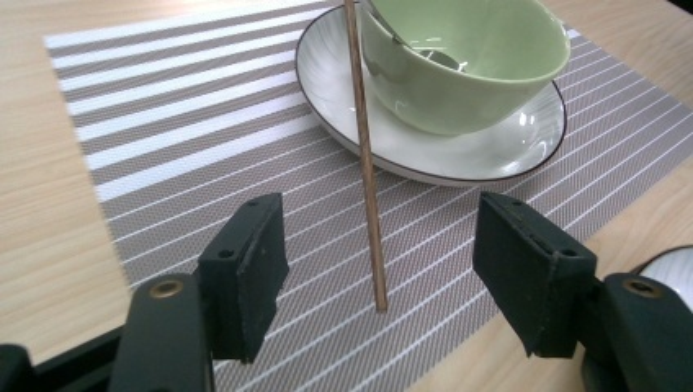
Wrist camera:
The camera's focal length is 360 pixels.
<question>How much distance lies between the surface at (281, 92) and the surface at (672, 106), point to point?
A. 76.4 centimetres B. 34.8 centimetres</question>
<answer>B</answer>
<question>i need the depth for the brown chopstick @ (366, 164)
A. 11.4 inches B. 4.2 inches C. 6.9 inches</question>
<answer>C</answer>
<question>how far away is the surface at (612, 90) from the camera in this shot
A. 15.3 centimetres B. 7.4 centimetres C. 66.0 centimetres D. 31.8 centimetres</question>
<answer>D</answer>
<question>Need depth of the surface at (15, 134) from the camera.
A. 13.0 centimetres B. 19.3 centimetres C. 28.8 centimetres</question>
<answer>B</answer>
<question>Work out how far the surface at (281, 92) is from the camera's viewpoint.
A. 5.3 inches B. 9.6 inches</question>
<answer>B</answer>
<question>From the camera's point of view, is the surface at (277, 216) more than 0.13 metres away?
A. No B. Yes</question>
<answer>A</answer>
